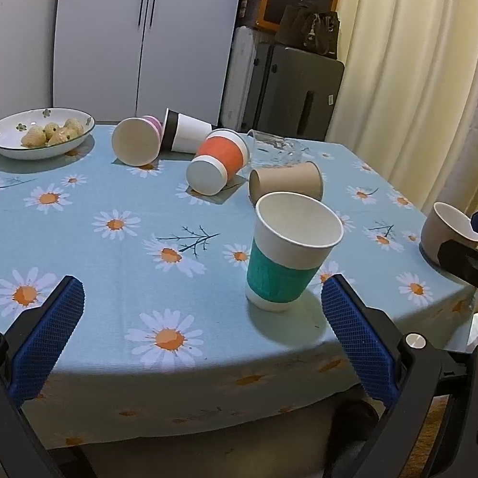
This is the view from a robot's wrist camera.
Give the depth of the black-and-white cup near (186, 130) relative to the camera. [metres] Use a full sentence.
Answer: In this image, the depth of the black-and-white cup near (186, 130) is roughly 0.472 metres.
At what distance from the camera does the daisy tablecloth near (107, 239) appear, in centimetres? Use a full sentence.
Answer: The daisy tablecloth near (107, 239) lies at roughly 30.1 centimetres from the camera.
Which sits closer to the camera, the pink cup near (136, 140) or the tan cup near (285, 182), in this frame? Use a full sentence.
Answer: Between the pink cup near (136, 140) and the tan cup near (285, 182), the one closer to the camera is the tan cup.
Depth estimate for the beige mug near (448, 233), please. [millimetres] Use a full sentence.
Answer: Relative to the camera, the beige mug near (448, 233) sits at a depth of 302 millimetres.
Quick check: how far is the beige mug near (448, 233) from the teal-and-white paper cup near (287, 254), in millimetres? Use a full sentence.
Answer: The beige mug near (448, 233) and the teal-and-white paper cup near (287, 254) sit about 289 millimetres from each other.
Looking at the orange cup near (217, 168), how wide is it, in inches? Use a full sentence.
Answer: The real width of the orange cup near (217, 168) is roughly 2.4 inches.
